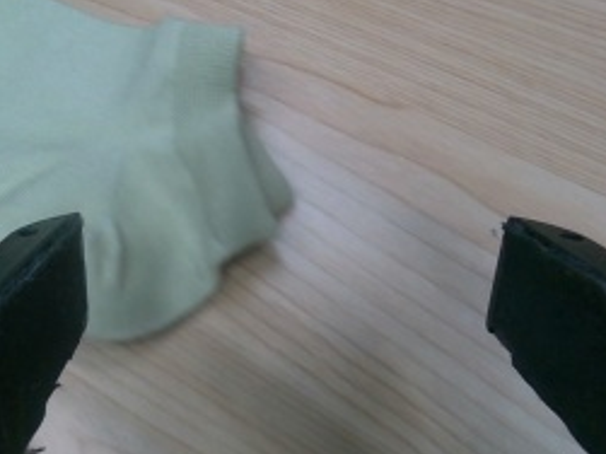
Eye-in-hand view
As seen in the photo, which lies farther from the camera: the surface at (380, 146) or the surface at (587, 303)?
That's the surface at (380, 146).
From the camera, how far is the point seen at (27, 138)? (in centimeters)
15.1 centimeters from the camera.
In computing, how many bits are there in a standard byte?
Eight
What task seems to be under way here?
Probably picking up or handling a cloth item
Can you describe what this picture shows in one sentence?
A pale green piece of fabric with a folded edge lies on a light wood-grain surface, with two dark gripper fingers at the left and right edges of the view.
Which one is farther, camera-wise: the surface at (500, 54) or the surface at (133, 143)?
The surface at (500, 54) is further.
